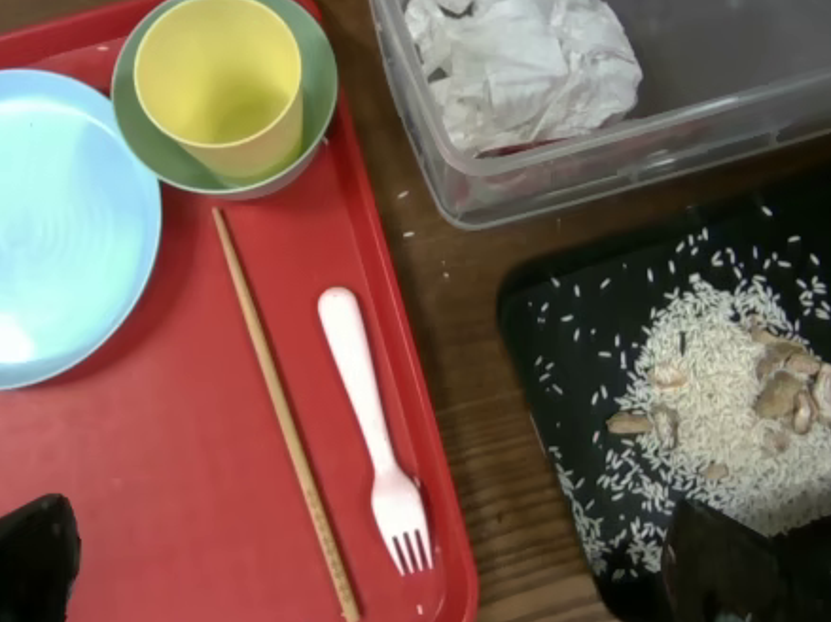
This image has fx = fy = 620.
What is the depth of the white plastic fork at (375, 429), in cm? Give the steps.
Actual size ≈ 15.7 cm
Edge pixels: (337, 288), (415, 572)
Apparent size = √((415 - 337)² + (572 - 288)²) = 295 px
Depth = focal length × actual size / apparent size = 620 × 15.7 / 295 = 33.0 cm
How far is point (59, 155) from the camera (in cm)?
36.2
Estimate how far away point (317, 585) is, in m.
0.33
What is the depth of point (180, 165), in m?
0.30
